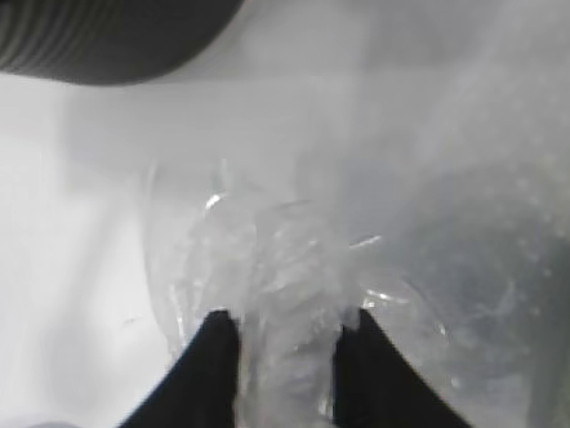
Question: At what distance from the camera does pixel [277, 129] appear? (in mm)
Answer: I'd estimate 156 mm.

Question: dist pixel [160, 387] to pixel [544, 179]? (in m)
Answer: Approximately 0.112 m.

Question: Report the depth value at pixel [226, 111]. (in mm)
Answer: 155 mm from the camera.

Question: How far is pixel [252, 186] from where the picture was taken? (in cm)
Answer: 15.8 cm from the camera.

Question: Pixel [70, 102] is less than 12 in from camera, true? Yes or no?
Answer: yes

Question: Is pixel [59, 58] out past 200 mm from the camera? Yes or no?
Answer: no

